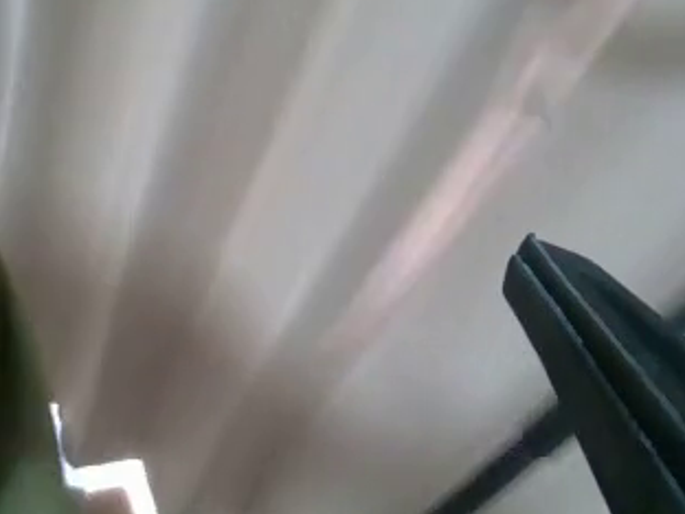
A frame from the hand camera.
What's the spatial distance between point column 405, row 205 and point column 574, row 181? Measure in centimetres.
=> 12.5 cm or so.
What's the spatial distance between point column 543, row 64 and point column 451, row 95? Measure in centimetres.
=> 6.3 cm or so.
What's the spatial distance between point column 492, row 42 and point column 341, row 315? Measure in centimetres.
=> 29.1 cm or so.
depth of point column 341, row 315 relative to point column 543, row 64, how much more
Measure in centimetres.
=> Point column 341, row 315 is farther by 18.4 cm.
